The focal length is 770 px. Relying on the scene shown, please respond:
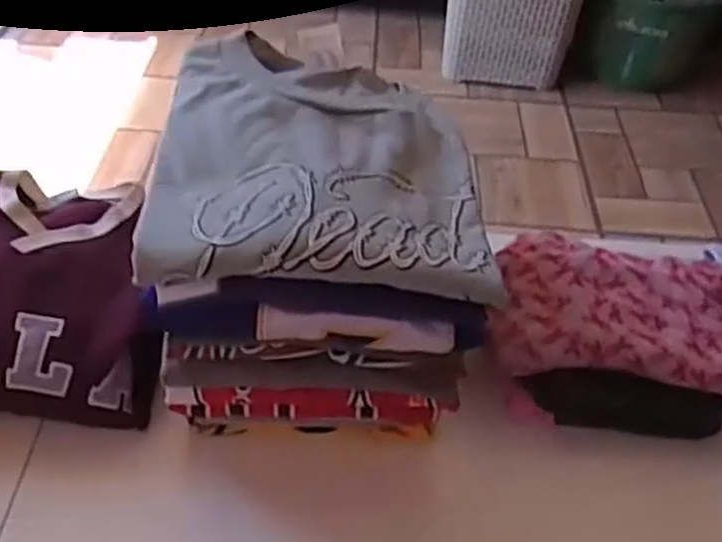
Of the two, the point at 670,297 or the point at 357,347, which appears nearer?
the point at 357,347

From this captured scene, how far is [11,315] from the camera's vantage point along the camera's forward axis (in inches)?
23.67

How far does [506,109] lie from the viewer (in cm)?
237.1

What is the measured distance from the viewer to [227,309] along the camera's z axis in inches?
19.91

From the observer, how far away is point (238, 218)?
19.02 inches

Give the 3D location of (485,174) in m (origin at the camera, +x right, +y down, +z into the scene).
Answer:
(0.328, -0.254, 2.046)

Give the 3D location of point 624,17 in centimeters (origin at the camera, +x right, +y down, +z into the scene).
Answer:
(76.1, -73.3, 226.9)

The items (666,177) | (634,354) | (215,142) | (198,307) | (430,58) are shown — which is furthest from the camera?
(430,58)

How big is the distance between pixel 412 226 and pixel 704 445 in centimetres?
34.7

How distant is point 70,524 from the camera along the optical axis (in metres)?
0.60

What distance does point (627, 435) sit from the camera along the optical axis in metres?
0.67

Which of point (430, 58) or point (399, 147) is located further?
point (430, 58)

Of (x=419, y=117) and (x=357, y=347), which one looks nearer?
(x=357, y=347)

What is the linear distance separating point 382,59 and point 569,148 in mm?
709

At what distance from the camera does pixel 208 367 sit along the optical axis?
1.836ft

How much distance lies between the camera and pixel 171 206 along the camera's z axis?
1.668ft

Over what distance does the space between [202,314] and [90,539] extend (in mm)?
232

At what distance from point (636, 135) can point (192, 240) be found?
80.71 inches

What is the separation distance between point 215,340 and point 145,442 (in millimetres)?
163

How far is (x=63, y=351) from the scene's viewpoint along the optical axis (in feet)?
1.95

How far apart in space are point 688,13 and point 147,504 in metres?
2.15

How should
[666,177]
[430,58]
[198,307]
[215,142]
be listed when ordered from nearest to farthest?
1. [198,307]
2. [215,142]
3. [666,177]
4. [430,58]

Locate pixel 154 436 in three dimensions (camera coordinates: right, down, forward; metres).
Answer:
(-0.175, 0.140, 0.640)
